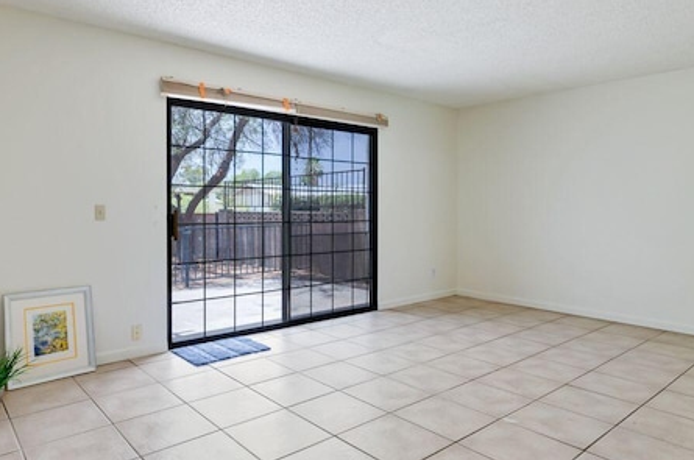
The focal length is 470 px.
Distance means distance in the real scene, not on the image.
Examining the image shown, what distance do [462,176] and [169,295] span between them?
13.6 feet

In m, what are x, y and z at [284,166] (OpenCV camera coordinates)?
(-0.62, -0.63, 4.58)

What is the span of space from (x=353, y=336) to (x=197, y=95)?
8.27 feet

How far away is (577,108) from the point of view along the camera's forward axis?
5351 millimetres

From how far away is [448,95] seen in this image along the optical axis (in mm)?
5647

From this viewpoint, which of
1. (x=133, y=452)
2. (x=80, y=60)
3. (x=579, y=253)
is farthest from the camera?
(x=579, y=253)

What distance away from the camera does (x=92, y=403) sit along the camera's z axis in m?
2.78

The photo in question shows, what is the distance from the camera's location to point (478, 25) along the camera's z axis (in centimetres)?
348

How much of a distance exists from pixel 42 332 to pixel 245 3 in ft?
8.47

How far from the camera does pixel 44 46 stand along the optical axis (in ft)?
9.85

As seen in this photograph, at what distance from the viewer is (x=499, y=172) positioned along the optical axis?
6.06 metres

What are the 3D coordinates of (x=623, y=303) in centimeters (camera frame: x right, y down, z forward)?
(277, 72, 523)

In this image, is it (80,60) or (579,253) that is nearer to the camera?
(80,60)

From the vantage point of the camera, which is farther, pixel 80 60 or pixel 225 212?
pixel 225 212

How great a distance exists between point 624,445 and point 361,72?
11.6 feet

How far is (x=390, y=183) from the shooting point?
220 inches

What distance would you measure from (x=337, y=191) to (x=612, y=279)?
9.74ft

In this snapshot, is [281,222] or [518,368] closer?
[518,368]

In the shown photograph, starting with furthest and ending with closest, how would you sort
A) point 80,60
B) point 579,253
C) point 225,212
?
point 579,253 > point 225,212 > point 80,60

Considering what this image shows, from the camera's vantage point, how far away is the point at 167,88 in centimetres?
357

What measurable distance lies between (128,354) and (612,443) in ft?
10.3

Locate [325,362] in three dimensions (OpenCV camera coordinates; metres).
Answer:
(-0.18, 0.99, 3.68)

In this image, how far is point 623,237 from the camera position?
5.17 metres
